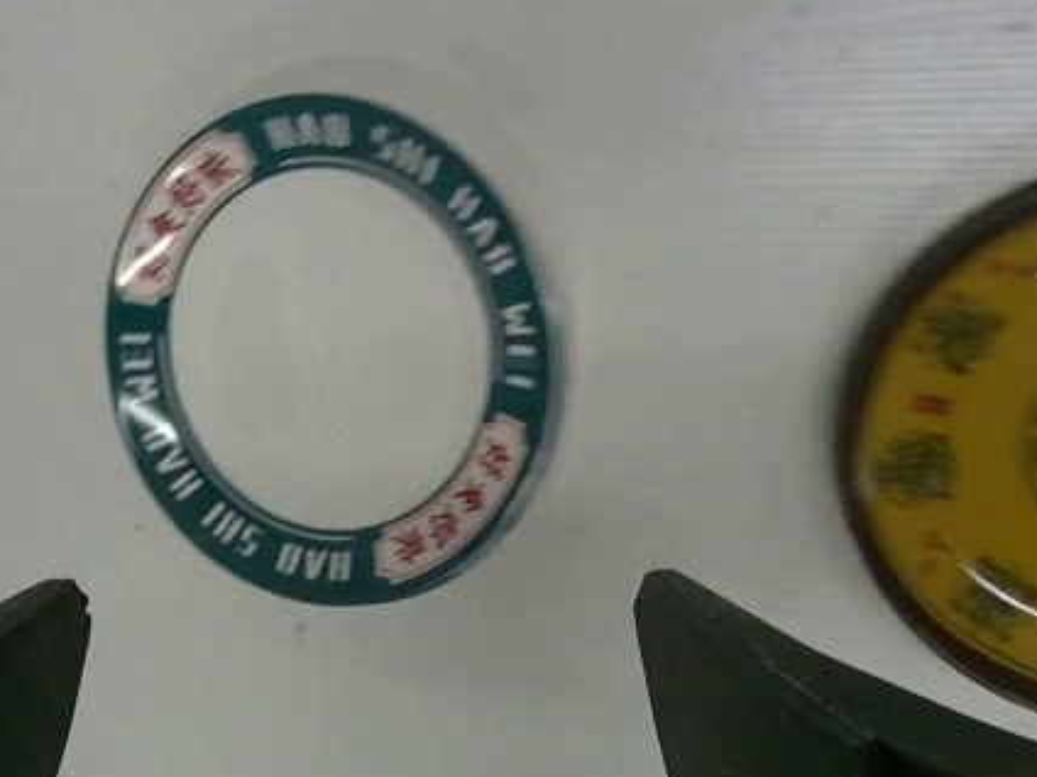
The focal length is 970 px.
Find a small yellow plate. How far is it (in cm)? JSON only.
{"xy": [1006, 406], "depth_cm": 26.6}
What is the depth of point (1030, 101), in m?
0.261
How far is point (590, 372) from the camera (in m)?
0.327
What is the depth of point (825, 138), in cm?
28.4
